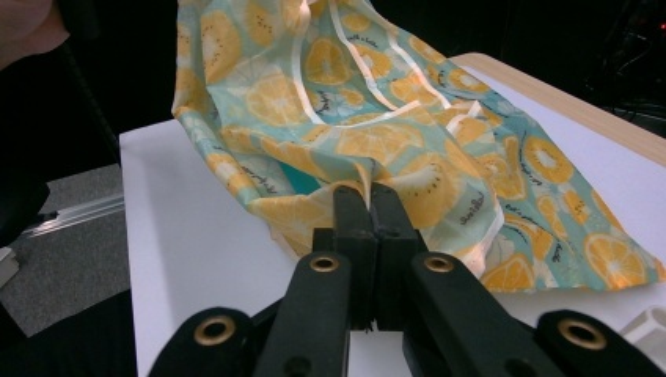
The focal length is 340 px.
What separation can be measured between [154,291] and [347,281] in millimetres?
256

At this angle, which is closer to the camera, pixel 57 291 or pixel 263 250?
pixel 263 250

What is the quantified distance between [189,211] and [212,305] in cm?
10.7

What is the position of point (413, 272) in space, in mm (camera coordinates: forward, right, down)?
(69, 17, 17)

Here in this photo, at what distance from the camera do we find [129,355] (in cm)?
31.9

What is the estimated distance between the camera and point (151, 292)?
267 mm

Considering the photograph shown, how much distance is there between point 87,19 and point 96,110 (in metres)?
0.208

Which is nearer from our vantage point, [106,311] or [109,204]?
[106,311]

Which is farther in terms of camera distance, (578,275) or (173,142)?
(173,142)

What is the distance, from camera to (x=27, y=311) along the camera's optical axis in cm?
98.0

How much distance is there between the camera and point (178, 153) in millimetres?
394

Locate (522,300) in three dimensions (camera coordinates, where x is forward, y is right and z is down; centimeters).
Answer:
(24.3, 13.6, 8.1)

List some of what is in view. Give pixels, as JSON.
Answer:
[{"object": "fabric", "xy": [365, 176]}]

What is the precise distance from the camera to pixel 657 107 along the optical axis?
156.4 cm

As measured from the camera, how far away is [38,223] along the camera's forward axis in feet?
3.966

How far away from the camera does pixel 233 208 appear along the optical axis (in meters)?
0.329

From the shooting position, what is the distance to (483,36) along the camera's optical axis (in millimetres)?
1397

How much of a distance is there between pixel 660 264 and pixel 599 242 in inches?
2.04
